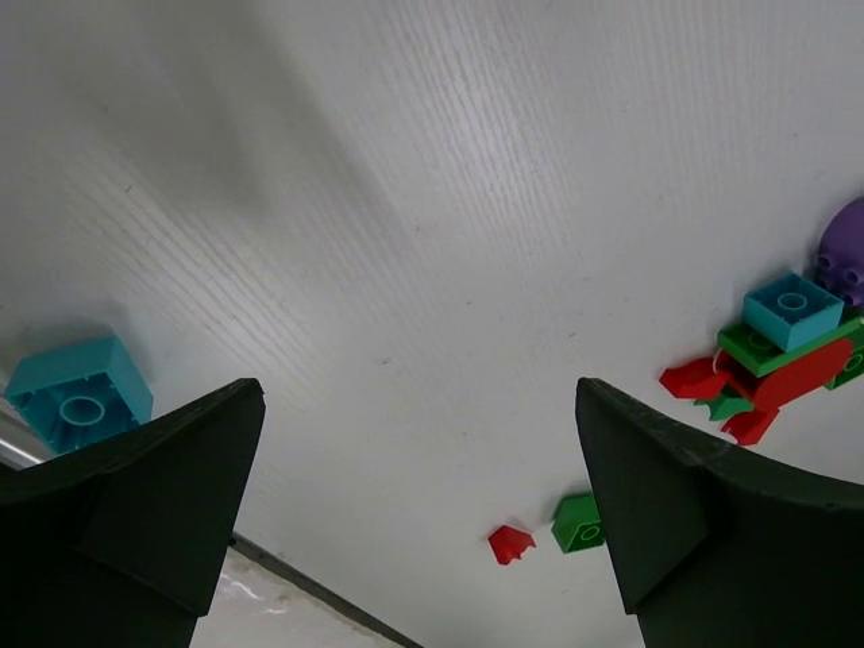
In a selfie-style mirrored version of this photo, is the purple lego at pixel (841, 249) on the left side? yes
In a mirror-image copy of the picture, is the purple lego at pixel (841, 249) farther right than the green brick at pixel (577, 529)? no
Is the green brick at pixel (577, 529) less or more of a hazard to an arm working on the left side of the view than to one on the right? less
